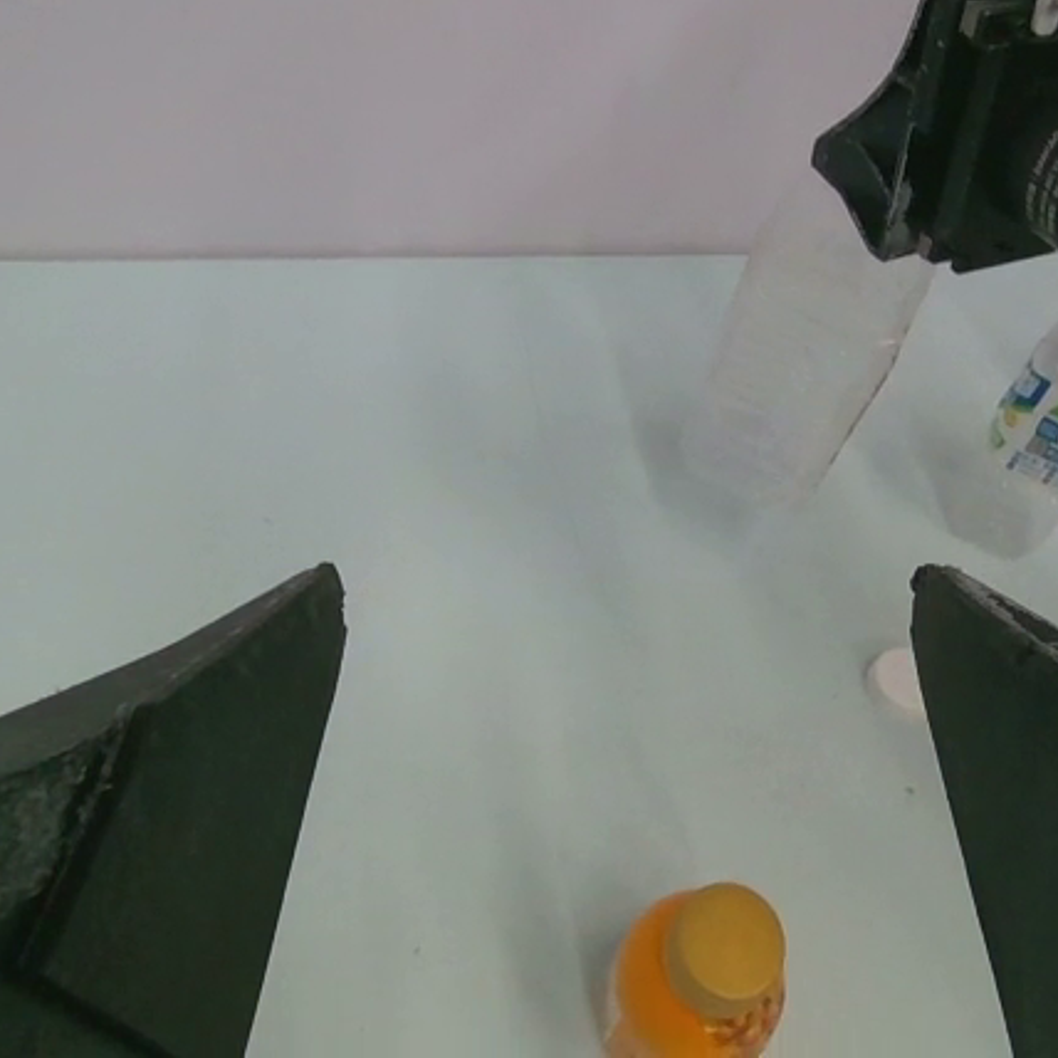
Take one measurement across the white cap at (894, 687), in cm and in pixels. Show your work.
Actual size: about 3.5 cm
Endpoints: (886, 650), (899, 710)
Size in the image = sqrt((899 - 886)^2 + (710 - 650)^2) = 61 px
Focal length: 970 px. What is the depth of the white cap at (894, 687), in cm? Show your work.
Depth = focal length * actual size / size in the image = 970 * 3.5 / 61 = 55.7 cm
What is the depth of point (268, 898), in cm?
11.9
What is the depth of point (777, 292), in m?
0.43
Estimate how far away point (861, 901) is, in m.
0.46
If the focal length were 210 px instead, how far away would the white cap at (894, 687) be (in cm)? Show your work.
Depth = focal length * actual size / size in the image = 210 * 3.5 / 61 = 12.0 cm
